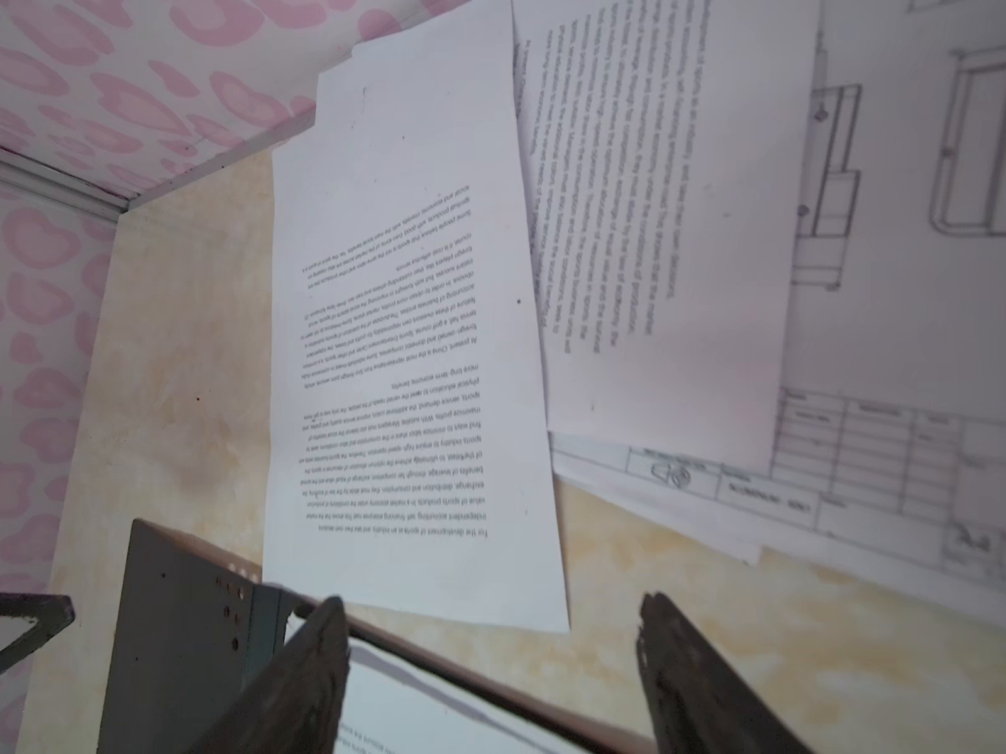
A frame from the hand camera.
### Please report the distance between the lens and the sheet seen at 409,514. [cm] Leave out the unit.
21.3

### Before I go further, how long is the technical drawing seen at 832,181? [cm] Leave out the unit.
6.1

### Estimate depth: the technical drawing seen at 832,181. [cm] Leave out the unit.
13.4

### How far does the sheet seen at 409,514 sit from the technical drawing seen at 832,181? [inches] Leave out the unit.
8.2

